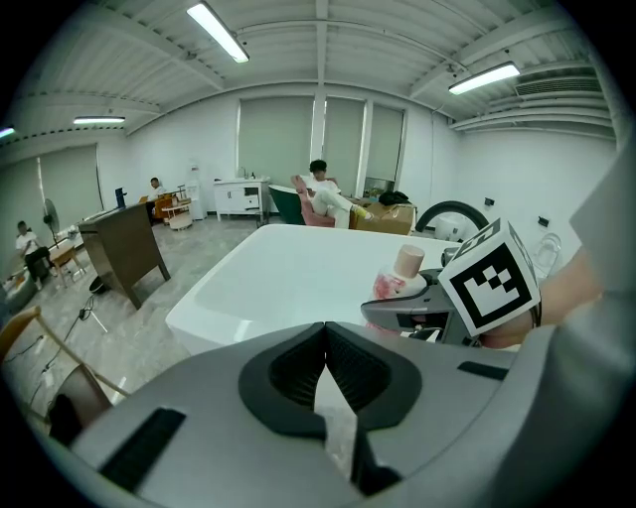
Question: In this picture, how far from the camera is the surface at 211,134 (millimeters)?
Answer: 2210 millimeters

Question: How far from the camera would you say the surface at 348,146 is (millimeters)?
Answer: 2619 millimeters

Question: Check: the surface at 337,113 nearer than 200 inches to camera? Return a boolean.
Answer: true

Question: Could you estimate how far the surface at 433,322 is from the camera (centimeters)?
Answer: 13.1 centimeters

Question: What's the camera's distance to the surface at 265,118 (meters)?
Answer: 2.283 meters

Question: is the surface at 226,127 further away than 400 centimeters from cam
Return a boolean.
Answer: false

